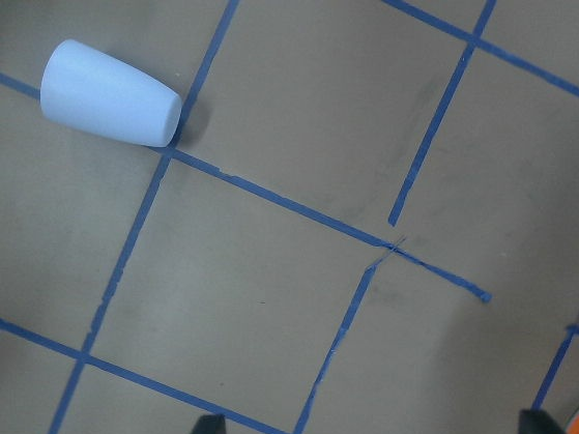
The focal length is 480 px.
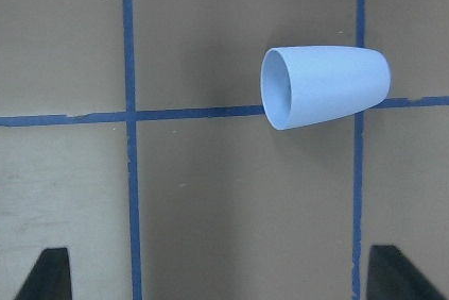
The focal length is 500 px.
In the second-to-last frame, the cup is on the left.
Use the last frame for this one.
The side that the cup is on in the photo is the right.
